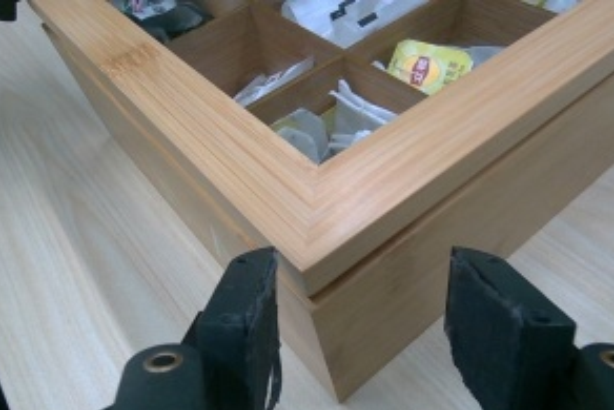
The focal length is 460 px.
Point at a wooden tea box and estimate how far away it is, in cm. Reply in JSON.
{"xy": [463, 173], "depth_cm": 12.2}
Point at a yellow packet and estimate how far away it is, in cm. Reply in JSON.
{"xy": [427, 66], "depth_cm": 18.6}
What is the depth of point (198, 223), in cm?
19.7
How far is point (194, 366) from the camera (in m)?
0.065
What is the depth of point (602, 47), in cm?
13.9
